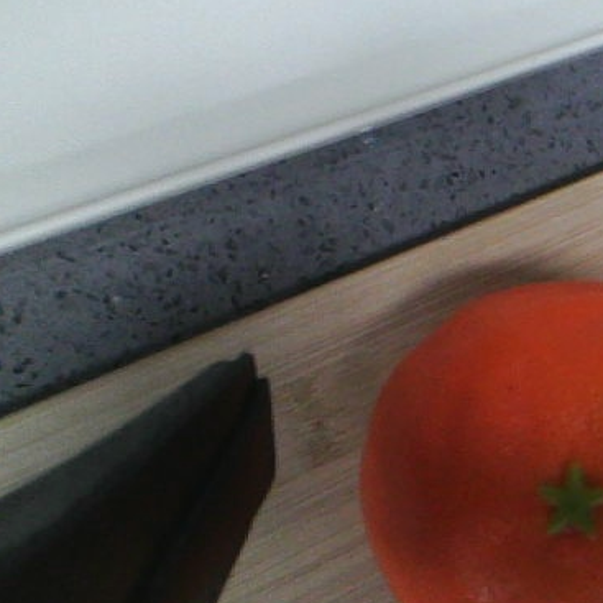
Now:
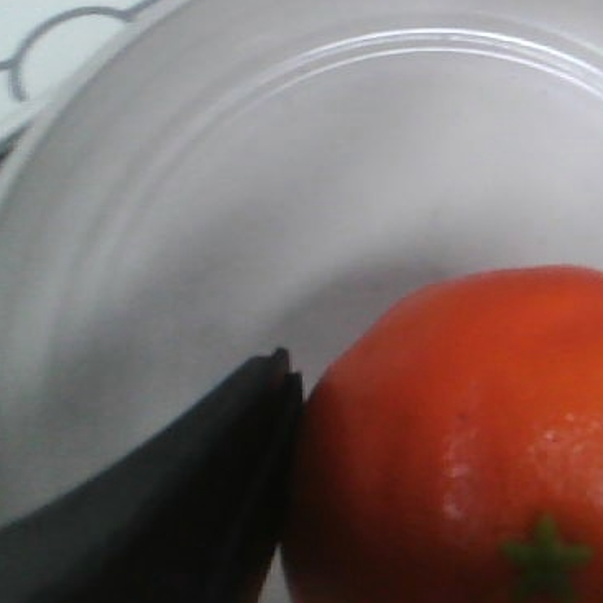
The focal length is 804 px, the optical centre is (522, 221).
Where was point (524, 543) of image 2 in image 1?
moved
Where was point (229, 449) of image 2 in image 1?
on the gripper
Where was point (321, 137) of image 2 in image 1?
out of view
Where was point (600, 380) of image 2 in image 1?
moved
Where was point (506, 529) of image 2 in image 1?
moved
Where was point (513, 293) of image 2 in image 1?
moved
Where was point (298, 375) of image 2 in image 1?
on the gripper
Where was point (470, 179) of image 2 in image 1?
out of view
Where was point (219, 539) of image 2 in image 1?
on the gripper
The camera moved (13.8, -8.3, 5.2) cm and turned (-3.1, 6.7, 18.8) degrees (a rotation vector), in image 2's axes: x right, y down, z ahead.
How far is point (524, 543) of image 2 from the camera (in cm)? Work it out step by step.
In image 1: it moved, so can't triangulate
Estimated depth ≈ 8.8 cm
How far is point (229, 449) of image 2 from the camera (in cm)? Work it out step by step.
In image 1: it moves with the camera, so can't triangulate
Estimated depth ≈ 9.0 cm
